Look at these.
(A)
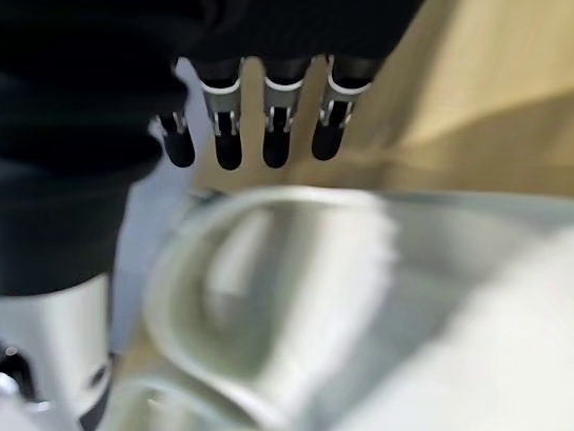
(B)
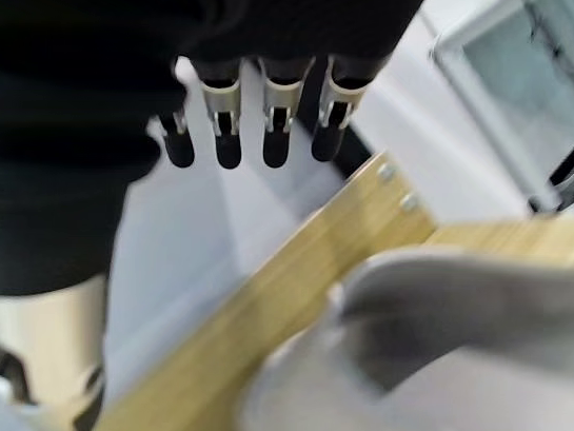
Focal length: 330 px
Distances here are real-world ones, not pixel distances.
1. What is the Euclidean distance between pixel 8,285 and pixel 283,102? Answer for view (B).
The distance is about 118 millimeters.
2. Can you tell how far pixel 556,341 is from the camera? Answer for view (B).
Roughly 155 millimeters.
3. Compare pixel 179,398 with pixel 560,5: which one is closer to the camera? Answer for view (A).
Looks like pixel 179,398.
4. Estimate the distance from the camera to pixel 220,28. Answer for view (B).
Approximately 61 millimeters.
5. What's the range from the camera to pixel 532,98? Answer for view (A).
Its depth is about 172 millimeters.
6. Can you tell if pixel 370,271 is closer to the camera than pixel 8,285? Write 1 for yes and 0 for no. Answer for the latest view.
0
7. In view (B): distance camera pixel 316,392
It's 136 millimeters away.
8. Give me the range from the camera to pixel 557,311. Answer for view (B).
155 millimeters.
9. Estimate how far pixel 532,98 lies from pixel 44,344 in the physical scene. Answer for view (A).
Somewhere around 215 millimeters.
